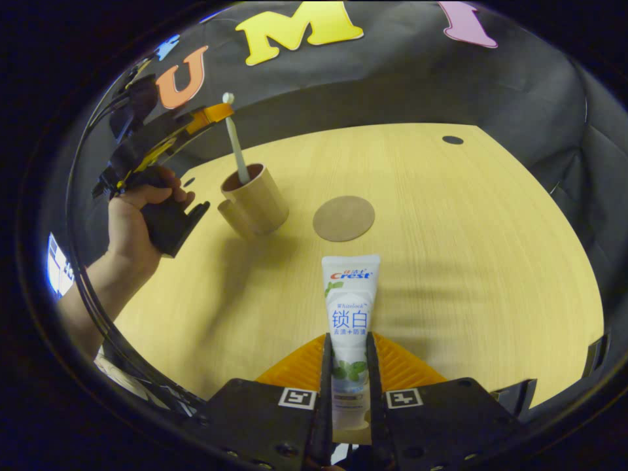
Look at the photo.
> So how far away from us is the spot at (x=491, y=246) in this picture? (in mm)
Its depth is about 221 mm.
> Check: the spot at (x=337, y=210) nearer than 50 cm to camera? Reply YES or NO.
YES.
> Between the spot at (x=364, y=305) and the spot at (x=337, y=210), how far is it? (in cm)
About 23.1 cm, straight-line.
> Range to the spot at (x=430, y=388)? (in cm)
Depth: 5.5 cm.
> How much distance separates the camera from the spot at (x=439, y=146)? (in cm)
Roughly 40.7 cm from the viewpoint.
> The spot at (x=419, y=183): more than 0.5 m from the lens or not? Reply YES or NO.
NO.
